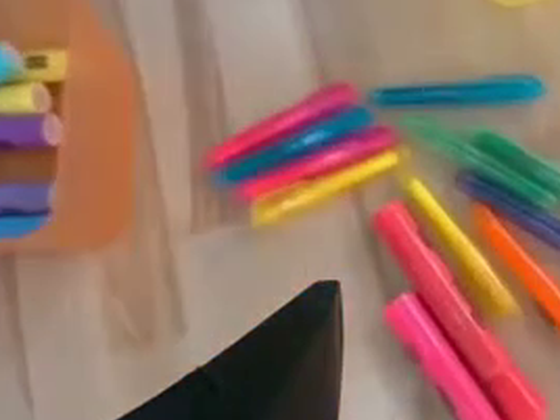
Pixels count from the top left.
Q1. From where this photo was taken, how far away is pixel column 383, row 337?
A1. That's 32.3 cm.

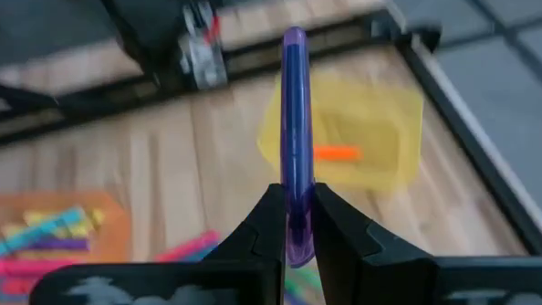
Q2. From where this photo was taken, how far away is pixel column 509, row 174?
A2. That's 35.7 cm.

